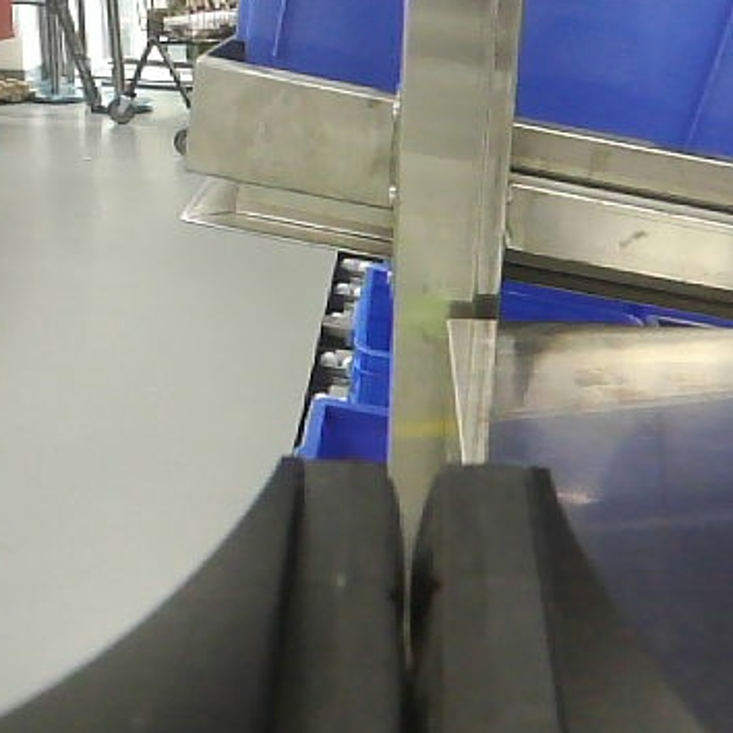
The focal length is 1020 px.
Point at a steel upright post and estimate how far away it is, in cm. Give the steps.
Pixel: (458, 106)
Edge pixels: (394, 201), (503, 206)
Span in pixels = √((503 - 394)² + (206 - 201)²) = 109 px
True span ≈ 6.1 cm
Distance from the camera = focal length × true span / span in pixels = 1020 × 6.1 / 109 = 57.1 cm
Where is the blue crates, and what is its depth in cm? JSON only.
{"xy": [676, 3], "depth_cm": 66.3}
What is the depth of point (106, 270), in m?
2.727
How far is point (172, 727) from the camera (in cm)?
6.9
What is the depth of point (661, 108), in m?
0.692
